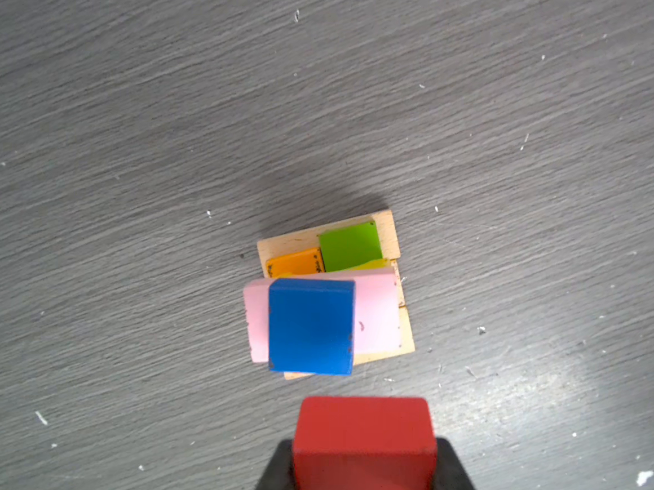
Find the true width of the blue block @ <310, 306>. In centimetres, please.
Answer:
3.1 cm or so.
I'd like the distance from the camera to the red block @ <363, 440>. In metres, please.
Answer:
It's about 0.076 m away.
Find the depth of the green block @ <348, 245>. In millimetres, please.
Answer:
Roughly 189 mm.
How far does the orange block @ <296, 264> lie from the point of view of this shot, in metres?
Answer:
0.191 m, roughly.
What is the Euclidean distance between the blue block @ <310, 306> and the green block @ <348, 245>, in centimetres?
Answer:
They're about 5.8 cm apart.
